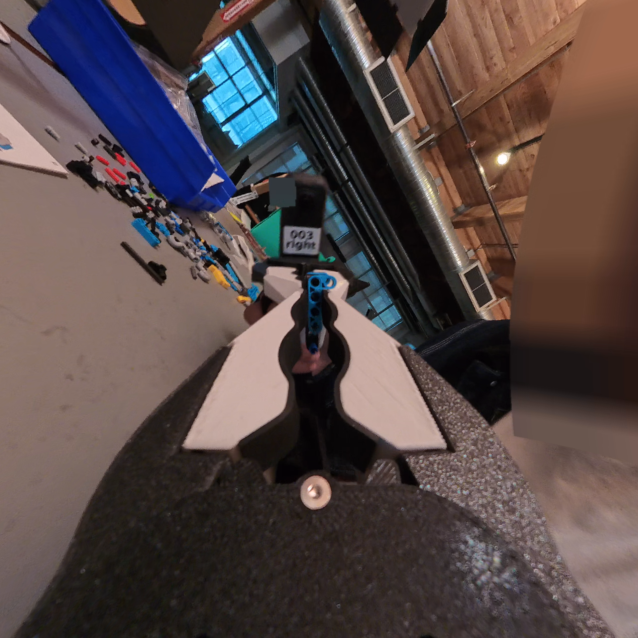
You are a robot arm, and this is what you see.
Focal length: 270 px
I need the actual distance from the spot at <509, 166> to the spot at <433, 21>, not the on-screen one.
Answer: About 3.43 m.
Find the distance between the spot at <268, 433> and the camera.
Answer: About 0.07 m.
Is the spot at <6, 382> farther from the camera than the spot at <433, 21>, or is it the other way around?
Answer: The spot at <433, 21>.
The spot at <449, 152> further away than the spot at <502, 228>? Answer yes or no.
Answer: Yes.
Based on this photo, what's the distance between the spot at <235, 16> and the spot at <449, 152>?
Answer: About 3.11 m.
Depth estimate for the spot at <509, 166>, please.
Answer: About 3.10 m.
How far do you reckon the spot at <502, 228> is from the spot at <268, 433>?
Answer: About 3.68 m.
